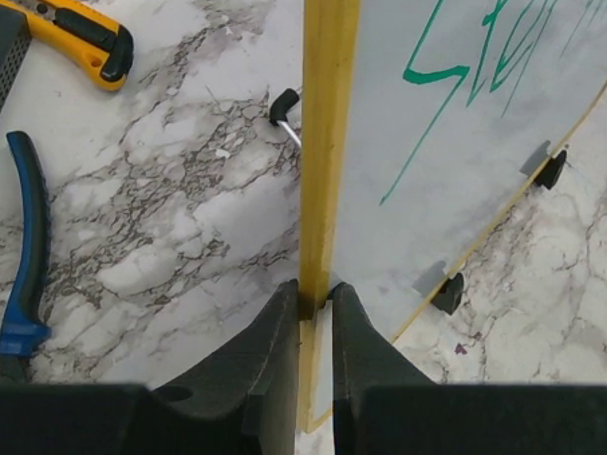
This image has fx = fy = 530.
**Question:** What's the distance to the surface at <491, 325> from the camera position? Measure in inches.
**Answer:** approx. 13.7 in

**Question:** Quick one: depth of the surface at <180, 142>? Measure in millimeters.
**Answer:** approx. 311 mm

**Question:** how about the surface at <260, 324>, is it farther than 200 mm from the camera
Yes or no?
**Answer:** no

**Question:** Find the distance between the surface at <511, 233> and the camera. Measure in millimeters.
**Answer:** approx. 377 mm

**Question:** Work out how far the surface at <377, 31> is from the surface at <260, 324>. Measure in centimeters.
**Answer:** approx. 6.2 cm

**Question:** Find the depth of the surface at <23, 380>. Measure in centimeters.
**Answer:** approx. 24.5 cm

